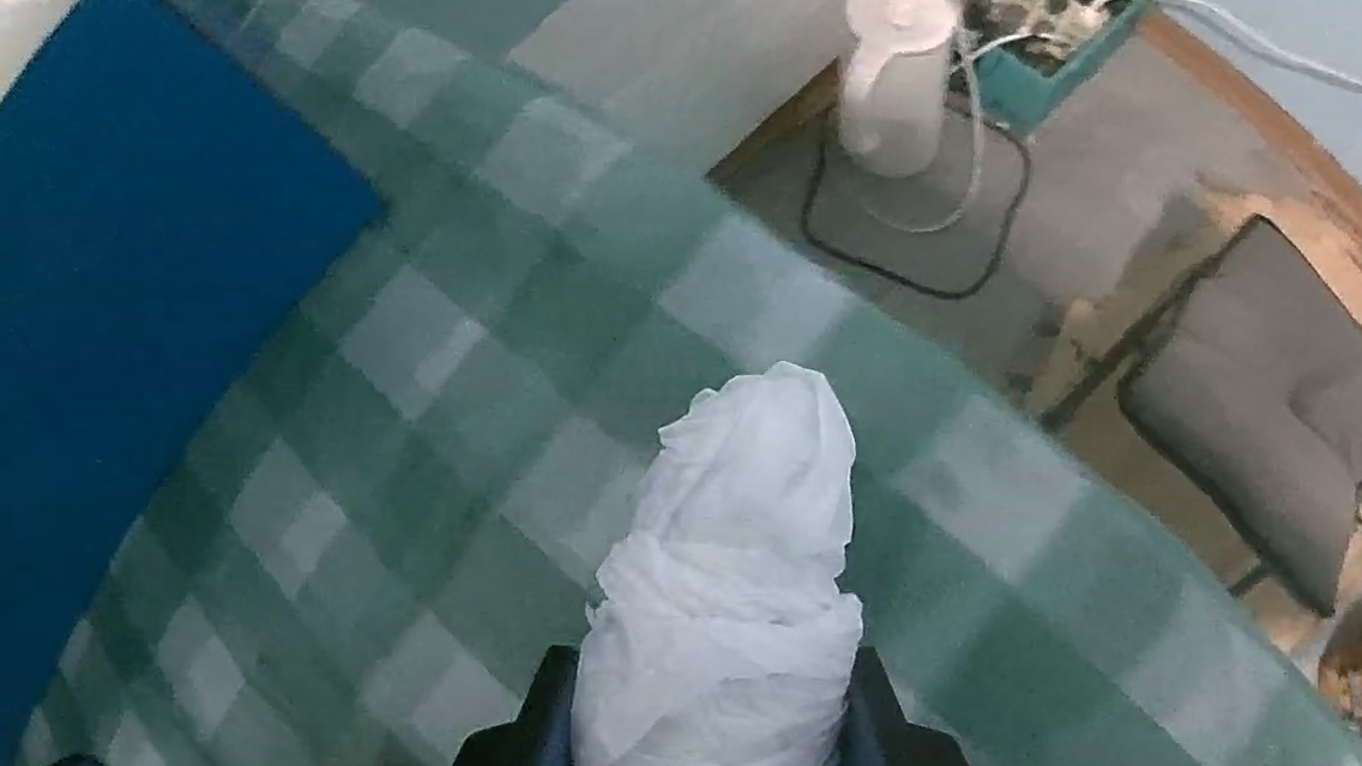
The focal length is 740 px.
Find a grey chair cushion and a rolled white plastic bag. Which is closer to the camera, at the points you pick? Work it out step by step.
Grey chair cushion: pixel (1270, 416), depth ≈ 53.5 cm
Rolled white plastic bag: pixel (730, 608), depth ≈ 10.4 cm
Comparison: 10.4 < 53.5
Answer: rolled white plastic bag
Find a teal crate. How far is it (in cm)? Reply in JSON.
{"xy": [1030, 8], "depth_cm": 80.1}
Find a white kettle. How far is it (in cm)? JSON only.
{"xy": [898, 68], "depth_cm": 67.4}
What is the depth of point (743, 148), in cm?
90.6
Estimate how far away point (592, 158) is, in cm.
17.2
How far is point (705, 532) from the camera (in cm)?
10.7
